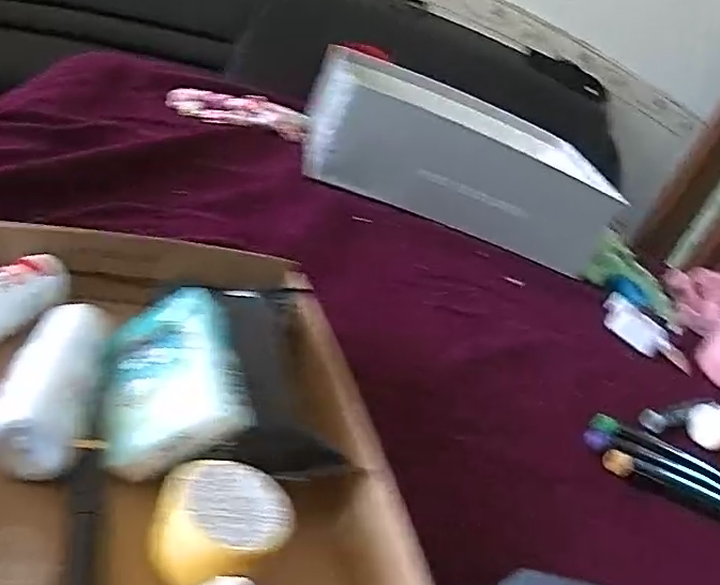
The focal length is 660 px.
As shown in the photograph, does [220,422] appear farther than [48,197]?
No

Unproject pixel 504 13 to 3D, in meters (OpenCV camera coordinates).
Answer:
(0.385, -0.798, 1.692)

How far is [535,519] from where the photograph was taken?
1.050ft

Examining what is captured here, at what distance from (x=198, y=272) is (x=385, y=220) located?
251mm

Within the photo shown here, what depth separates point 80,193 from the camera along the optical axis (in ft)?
1.303

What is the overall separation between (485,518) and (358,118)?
1.159 feet

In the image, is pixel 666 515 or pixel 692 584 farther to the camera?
pixel 666 515

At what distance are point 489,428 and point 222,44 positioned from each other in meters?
1.292

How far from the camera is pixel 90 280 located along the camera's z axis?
1.028ft

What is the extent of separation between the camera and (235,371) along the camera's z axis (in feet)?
0.820

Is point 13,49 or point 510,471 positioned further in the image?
point 13,49

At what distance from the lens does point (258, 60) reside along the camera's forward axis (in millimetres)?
1416

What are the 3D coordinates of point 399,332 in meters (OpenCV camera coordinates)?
(0.024, 0.025, 0.414)

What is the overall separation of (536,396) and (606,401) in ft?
0.267

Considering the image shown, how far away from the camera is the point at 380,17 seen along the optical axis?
151.5 centimetres

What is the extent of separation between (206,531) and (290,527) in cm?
6.4

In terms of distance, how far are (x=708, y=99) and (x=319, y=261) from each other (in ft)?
6.242

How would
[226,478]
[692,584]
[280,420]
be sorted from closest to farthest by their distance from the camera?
[226,478] < [280,420] < [692,584]

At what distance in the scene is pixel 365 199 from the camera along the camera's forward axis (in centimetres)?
57.2

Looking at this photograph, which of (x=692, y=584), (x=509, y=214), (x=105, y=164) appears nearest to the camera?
(x=692, y=584)

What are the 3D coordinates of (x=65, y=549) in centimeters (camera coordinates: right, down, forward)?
(-9.7, 7.8, 18.6)

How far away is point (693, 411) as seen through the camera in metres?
0.498

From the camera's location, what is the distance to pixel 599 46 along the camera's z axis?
1.755 meters
